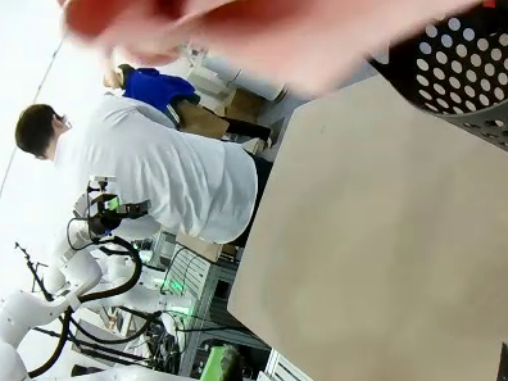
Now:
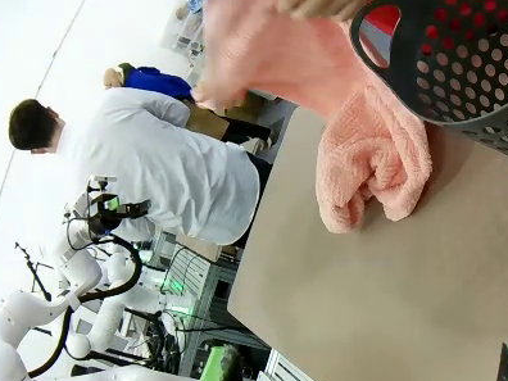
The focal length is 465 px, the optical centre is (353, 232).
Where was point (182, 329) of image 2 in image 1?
[182, 329]
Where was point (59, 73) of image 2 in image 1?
[59, 75]
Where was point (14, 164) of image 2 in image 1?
[14, 165]
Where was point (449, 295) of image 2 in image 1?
[450, 295]
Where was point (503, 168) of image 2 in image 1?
[504, 168]
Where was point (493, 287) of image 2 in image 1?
[494, 287]
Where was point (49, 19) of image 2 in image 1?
[49, 19]
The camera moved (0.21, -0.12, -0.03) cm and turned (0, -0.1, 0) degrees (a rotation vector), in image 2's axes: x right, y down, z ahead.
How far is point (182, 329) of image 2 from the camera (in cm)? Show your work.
Match in image 1: (182, 329)
Lens distortion: too large to triangulate
Depth by eye ≈ 210.8 cm
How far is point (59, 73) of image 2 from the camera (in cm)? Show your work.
Match in image 1: (59, 75)
Lens distortion: too large to triangulate
Depth by eye ≈ 312.2 cm
